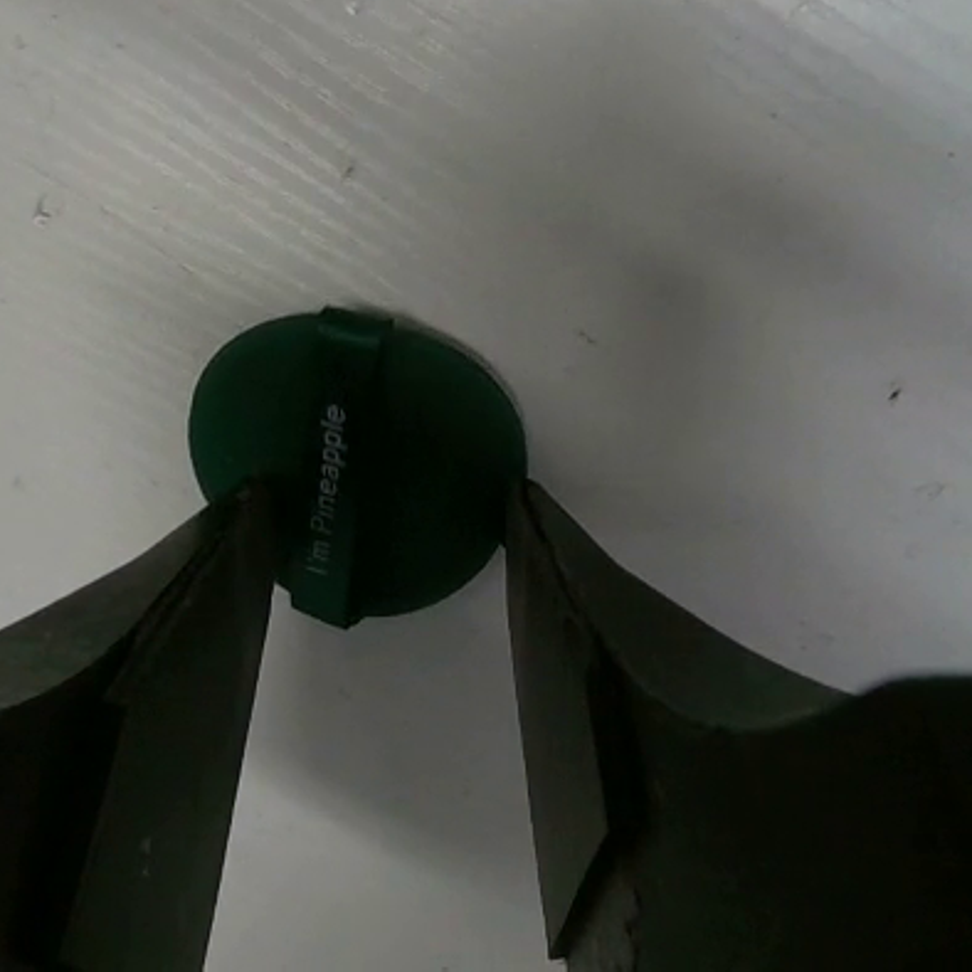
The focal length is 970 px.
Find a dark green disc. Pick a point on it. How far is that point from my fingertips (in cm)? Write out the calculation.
Where the fingertips would meet: pixel (388, 502), depth ≈ 14.9 cm
Dark green disc: pixel (383, 430), depth ≈ 14.1 cm
Ahead = object depth − fingertip depth = 14.1 − 14.9 = -0.8 cm
Right of the fingertips ≈ 0.0 cm
Down from the fingertips ≈ -1.1 cm
Total distance = √(ahead² + right² + down²) = √((-0.8)² + 0.0² + (-1.1)²) = 1.4 cm
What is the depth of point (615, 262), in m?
0.134
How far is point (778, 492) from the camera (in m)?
0.143
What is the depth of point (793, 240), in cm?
12.9
